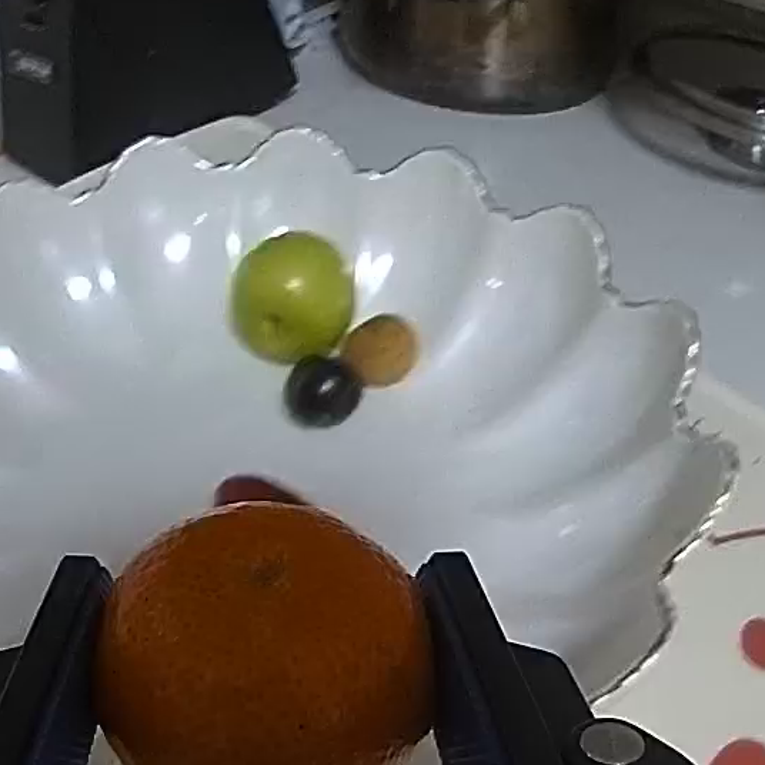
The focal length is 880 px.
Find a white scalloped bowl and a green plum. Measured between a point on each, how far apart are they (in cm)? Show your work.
White scalloped bowl: at (53, 390), depth: about 33.5 cm
Green plum: at (291, 287), depth: about 31.9 cm
Gap across the image: about 9.9 cm
Depth gap = 33.5 - 31.9 = 1.6 cm
Total distance = sqrt(gap across the image^2 + depth gap^2) = sqrt(9.9^2 + 1.6^2) = 10.0 cm
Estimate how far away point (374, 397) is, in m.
0.328
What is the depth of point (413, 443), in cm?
31.1
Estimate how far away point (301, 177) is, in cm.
35.9
